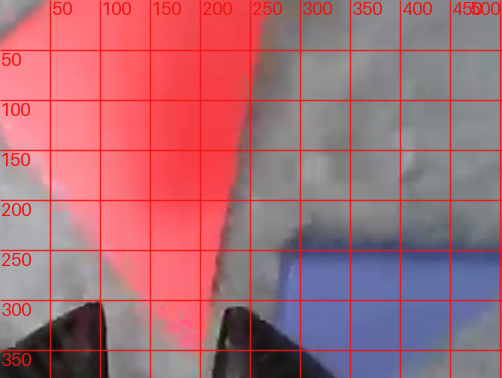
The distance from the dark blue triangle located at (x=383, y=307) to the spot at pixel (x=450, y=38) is 5 cm.
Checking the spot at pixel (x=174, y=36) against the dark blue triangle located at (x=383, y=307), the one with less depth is the spot at pixel (x=174, y=36).
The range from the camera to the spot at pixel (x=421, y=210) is 16 cm.
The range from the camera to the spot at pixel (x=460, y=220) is 16 cm.
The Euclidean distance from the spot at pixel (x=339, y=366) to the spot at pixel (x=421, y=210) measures 4 cm.
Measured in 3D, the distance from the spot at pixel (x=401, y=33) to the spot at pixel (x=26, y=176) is 8 cm.
